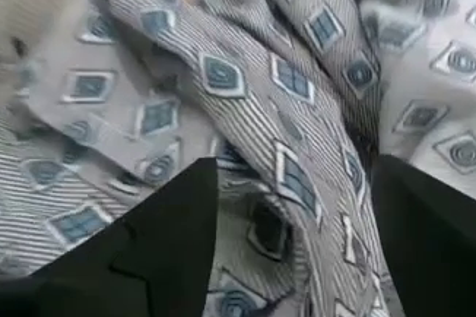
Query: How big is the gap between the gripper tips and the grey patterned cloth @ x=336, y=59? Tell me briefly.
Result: About 13 cm straight-line.
